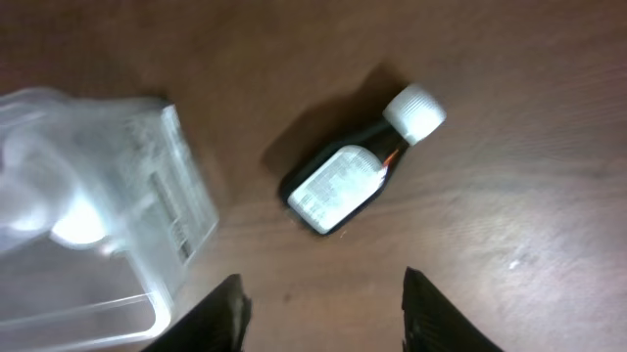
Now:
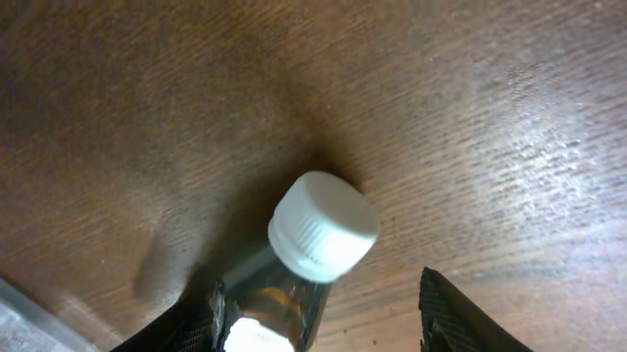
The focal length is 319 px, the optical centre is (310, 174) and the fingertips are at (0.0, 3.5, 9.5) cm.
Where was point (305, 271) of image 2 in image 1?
[403, 130]
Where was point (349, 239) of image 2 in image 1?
[430, 114]
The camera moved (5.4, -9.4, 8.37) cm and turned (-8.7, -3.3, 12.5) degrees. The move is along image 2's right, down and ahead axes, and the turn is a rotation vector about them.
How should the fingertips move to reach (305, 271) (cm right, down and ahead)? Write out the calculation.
Same point in image 1: (403, 130)
Lens distortion: small
Without the rotation = (403, 130) rotated by (8.7, 3.3, -12.5) degrees = (409, 56)
Shift in y = 56 - 271 = -215 px
Pixels from centre = 56 - 174 = -118 px
Depth = (focal length * move down - pixels from centre * move ahead) / shift = (319 * (-9.4) - (-118) * 8.37) / (-215) = (-2998.6 - (-987.66)) / (-215) = -2010.94 / (-215) = 9.4 cm
Right of the camera = (x - centre x) * depth / focal length = (305 - 310) * 9.4 / 319 = -0.1 cm
Down from the camera = (y - centre y) * depth / focal length = (271 - 174) * 9.4 / 319 = 2.9 cm
Offset = (right, down, depth) - fingertips = (-0.1, 2.9, 9.4) - (0.0, 3.5, 9.5) = (-0.1, -0.6, -0.1) cm
Would the fingertips close on that exact spot? yes
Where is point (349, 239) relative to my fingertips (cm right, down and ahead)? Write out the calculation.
Same point in image 1: (430, 114)
Lens distortion: small
Without the rotation = (430, 114) rotated by (8.7, 3.3, -12.5) degrees = (435, 31)
Shift in y = 31 - 239 = -208 px
Pixels from centre = 31 - 174 = -143 px
Depth = (focal length * move down - pixels from centre * move ahead) / shift = (319 * (-9.4) - (-143) * 8.37) / (-208) = (-2998.6 - (-1196.91)) / (-208) = -1801.69 / (-208) = 8.7 cm
Right of the camera = (x - centre x) * depth / focal length = (349 - 310) * 8.7 / 319 = 1.1 cm
Down from the camera = (y - centre y) * depth / focal length = (239 - 174) * 8.7 / 319 = 1.8 cm
Offset = (right, down, depth) - fingertips = (1.1, 1.8, 8.7) - (0.0, 3.5, 9.5) = (1.1, -1.7, -0.8) cm
Would the fingertips close on that exact spot? no
